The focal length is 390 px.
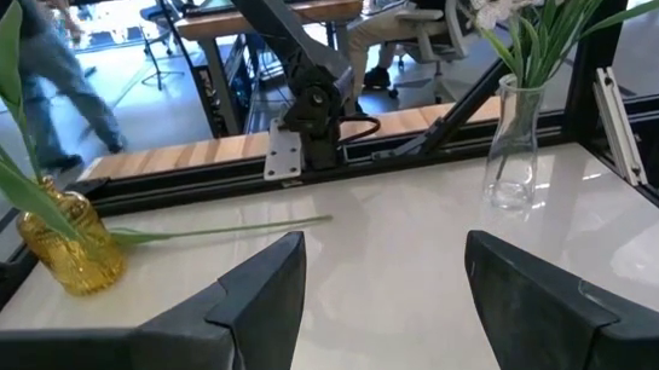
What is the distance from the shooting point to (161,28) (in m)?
3.658

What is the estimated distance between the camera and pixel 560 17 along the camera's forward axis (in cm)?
30.7

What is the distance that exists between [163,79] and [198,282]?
140.35 inches

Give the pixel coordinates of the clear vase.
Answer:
(513,161)

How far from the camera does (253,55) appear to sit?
282.6cm

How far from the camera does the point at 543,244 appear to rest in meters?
0.388

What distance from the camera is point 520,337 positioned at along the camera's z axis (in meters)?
0.076

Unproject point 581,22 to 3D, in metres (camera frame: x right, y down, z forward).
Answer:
(0.211, -0.137, 0.314)

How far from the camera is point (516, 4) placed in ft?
0.894

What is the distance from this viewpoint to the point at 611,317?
5.9 cm

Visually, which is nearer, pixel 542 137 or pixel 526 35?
pixel 526 35

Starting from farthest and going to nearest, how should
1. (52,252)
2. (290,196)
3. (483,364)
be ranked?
(290,196) > (52,252) > (483,364)

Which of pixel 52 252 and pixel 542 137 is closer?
pixel 52 252

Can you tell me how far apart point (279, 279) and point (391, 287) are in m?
0.310

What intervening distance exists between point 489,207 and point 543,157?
0.137 metres

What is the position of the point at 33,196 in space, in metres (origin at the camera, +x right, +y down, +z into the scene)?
(-0.251, 0.010, 0.343)

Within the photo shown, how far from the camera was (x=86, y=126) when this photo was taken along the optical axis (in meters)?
2.937

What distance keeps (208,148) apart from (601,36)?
0.574m
